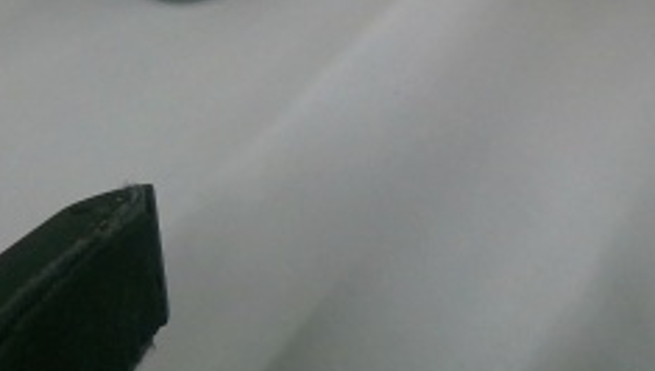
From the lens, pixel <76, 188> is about 6 in away.
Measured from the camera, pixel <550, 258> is 5 in away.
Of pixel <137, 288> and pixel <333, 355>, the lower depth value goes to pixel <137, 288>.
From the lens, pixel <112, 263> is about 3 in away.
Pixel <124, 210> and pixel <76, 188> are 3 in apart.
